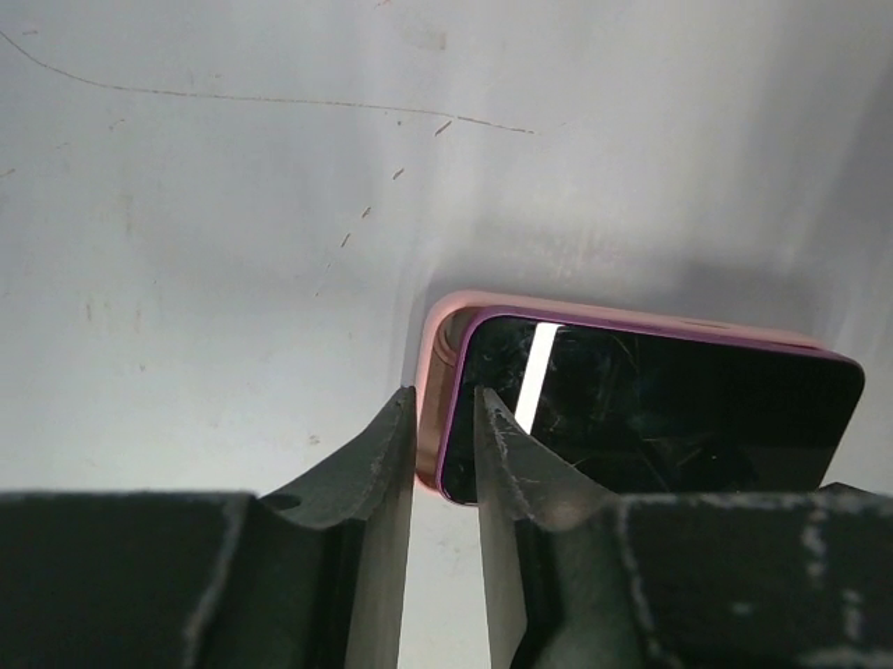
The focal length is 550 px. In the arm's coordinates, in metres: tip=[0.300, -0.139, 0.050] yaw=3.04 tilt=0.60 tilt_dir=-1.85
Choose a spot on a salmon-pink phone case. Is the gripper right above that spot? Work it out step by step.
Salmon-pink phone case: at (451, 317)
Going straight down, the gripper lands at: (431, 356)
Gap right in the image ≈ 0.007 m
Gap up in the image ≈ 0.013 m
Image right, in the arm's axes = (cos(yaw), sin(yaw)) = (cos(3.04), sin(3.04)) = (-0.995, 0.101)
Image up, in the arm's axes = (-sin(yaw), cos(yaw)) = (-0.101, -0.995)
Move = gap right · image right + gap up · image up = 0.007 · (-0.995, 0.101) + 0.013 · (-0.101, -0.995) = (-0.008, -0.012) m
Goal = tip + move = (0.300, -0.139) + (-0.008, -0.012) = (0.292, -0.151) m
Length of the move = √((-0.008)² + (-0.012)²) = 0.014 m
Lined up (within 0.02 m)? 0.014 < 0.02, so yes
